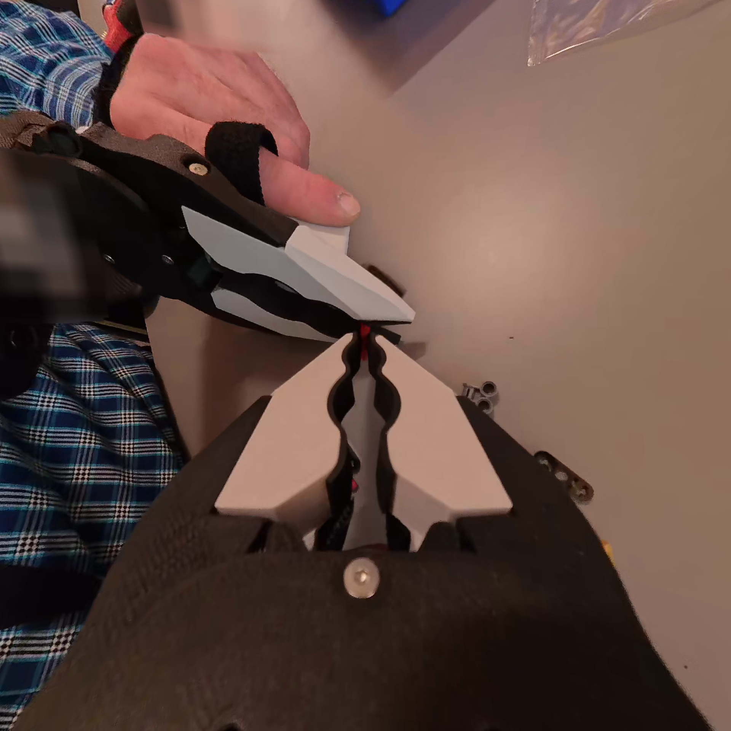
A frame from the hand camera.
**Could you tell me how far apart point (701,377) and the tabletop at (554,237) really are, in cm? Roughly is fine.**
8 cm

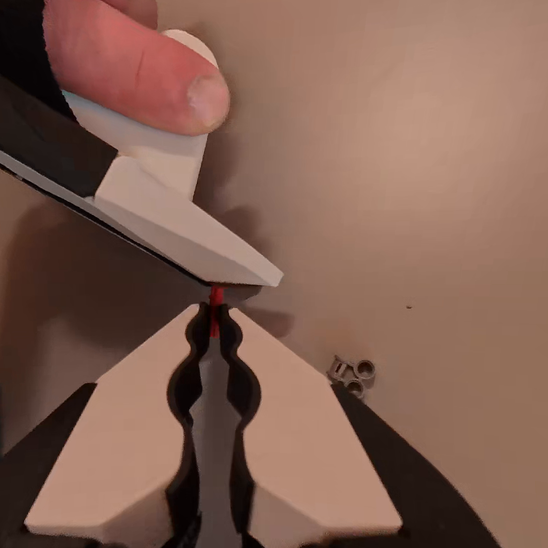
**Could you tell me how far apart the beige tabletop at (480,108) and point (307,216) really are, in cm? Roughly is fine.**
6 cm

